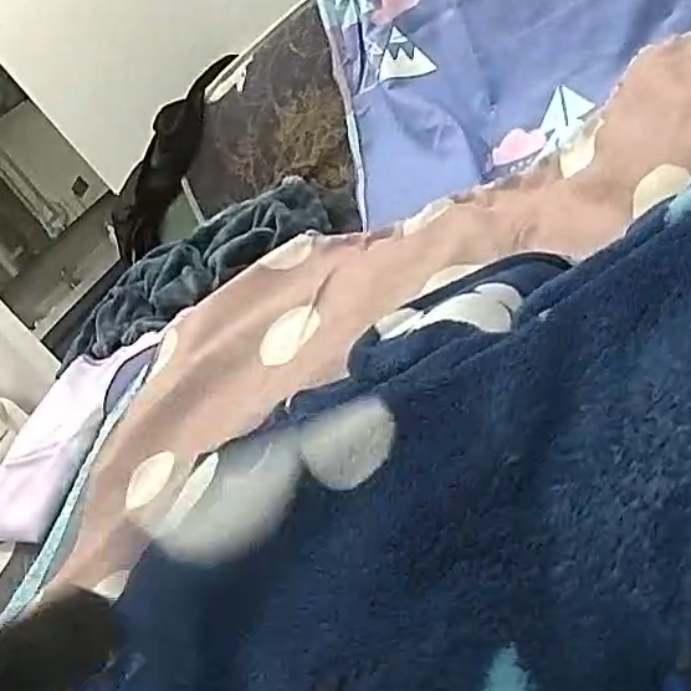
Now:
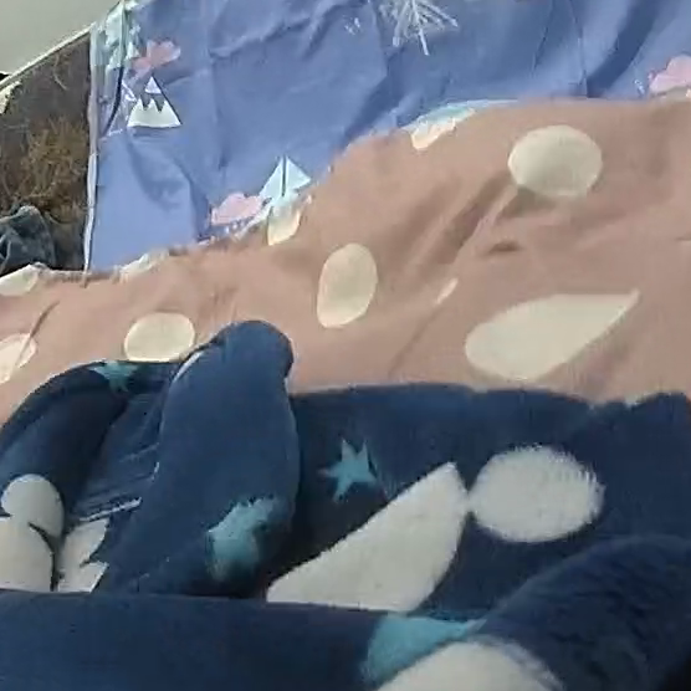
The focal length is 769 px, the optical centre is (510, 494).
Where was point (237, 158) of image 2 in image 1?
[508, 94]
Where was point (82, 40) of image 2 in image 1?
[309, 4]
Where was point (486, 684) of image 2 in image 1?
moved
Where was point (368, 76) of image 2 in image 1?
out of view
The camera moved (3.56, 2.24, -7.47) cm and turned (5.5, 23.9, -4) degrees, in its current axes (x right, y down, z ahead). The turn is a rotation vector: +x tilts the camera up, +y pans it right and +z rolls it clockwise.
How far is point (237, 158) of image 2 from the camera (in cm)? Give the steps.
Same point in image 1: (508, 94)
Lens distortion: too large to triangulate
Depth ≈ 93.5 cm
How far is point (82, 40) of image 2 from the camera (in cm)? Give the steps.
Same point in image 1: (309, 4)
Lens distortion: too large to triangulate
Depth ≈ 94.9 cm
